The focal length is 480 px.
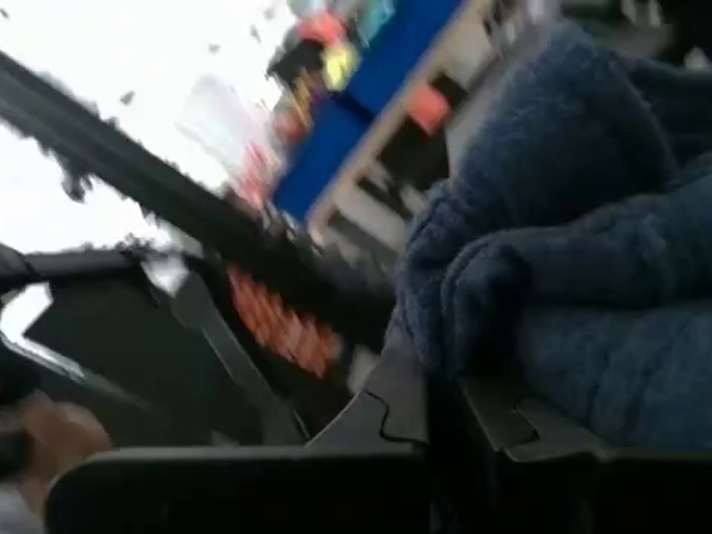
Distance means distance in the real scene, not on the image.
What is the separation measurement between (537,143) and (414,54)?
1.623m

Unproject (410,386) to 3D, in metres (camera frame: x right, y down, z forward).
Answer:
(0.008, 0.019, 0.074)

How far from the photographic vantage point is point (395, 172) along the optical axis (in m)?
2.348

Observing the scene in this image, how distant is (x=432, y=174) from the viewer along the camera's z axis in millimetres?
2325

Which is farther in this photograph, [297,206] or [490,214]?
[297,206]

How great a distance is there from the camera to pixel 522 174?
4.02 inches

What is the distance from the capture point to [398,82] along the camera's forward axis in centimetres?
161.1

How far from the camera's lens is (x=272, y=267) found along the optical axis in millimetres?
304

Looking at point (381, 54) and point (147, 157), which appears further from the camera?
point (381, 54)

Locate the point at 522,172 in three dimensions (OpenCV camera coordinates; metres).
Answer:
(0.036, -0.020, 0.102)

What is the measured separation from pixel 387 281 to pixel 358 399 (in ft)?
0.860

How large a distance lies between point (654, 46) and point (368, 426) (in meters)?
0.596

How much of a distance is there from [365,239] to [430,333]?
187.2cm

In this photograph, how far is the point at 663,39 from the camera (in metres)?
0.492

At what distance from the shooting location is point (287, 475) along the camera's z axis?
1.39 inches

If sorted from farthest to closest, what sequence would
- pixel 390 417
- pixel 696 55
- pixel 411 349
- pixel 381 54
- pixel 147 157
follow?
1. pixel 381 54
2. pixel 696 55
3. pixel 147 157
4. pixel 411 349
5. pixel 390 417

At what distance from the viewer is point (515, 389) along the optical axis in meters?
0.073
